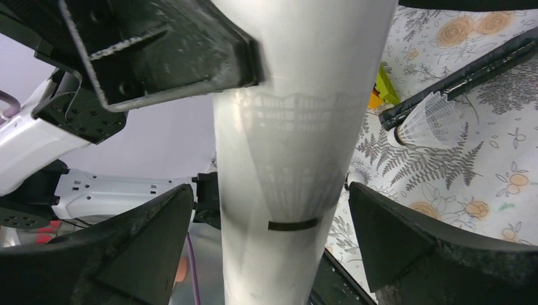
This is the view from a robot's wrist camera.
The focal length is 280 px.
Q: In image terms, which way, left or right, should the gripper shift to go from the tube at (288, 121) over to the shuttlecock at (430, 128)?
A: right
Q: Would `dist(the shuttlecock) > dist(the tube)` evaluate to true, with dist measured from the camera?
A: yes
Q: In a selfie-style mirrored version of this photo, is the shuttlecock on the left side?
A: yes
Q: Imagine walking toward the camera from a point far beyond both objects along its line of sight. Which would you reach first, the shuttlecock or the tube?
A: the shuttlecock
